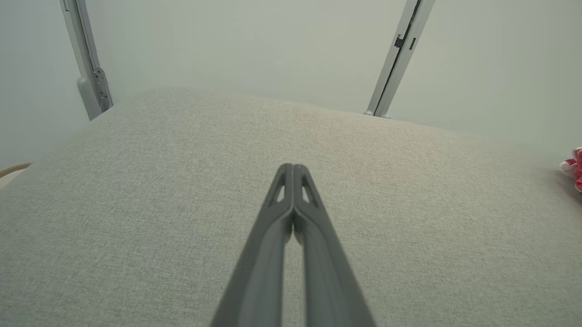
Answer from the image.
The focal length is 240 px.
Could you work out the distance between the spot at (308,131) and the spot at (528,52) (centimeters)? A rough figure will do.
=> 85 cm
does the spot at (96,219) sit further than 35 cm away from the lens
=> No
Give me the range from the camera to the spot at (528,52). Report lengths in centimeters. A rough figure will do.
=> 73 cm
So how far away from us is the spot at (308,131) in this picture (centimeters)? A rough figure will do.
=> 40 cm
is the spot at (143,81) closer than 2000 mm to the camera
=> Yes
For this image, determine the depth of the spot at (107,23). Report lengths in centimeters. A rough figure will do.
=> 72 cm
